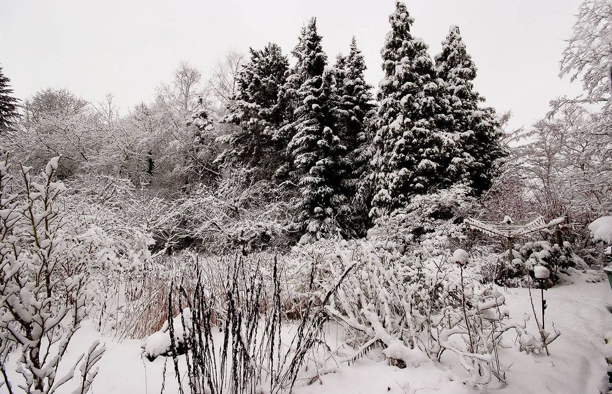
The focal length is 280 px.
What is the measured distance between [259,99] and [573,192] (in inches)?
513

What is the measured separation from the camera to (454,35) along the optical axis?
1438 cm

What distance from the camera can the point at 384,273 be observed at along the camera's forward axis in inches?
113

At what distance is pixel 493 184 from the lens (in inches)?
500

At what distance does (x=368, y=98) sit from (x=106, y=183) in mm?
13447

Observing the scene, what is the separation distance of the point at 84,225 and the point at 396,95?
11411 mm

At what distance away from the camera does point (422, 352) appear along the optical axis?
7.32 feet

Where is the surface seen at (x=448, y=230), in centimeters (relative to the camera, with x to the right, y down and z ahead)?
(441, 102, 858)

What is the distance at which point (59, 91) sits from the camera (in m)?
20.0

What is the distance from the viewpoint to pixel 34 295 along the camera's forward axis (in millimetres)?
1635

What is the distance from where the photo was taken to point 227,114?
52.3 ft

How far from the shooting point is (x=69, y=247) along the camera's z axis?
151 inches

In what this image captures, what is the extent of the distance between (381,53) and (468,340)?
12.6 m

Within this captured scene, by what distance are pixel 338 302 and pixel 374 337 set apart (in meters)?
0.94

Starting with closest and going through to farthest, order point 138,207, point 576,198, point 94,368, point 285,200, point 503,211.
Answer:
point 94,368
point 576,198
point 503,211
point 138,207
point 285,200

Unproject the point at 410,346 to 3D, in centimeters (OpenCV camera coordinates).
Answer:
(93, 132, 244)

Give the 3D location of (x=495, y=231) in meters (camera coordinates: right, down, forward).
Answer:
(3.92, 0.72, 5.72)

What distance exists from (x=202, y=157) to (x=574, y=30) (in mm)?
15711

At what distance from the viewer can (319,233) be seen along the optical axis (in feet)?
33.7

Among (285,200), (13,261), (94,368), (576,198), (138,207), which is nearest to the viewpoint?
(13,261)

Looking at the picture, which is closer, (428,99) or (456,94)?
(428,99)

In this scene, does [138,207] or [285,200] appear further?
[285,200]

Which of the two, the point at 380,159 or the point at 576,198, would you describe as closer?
the point at 576,198
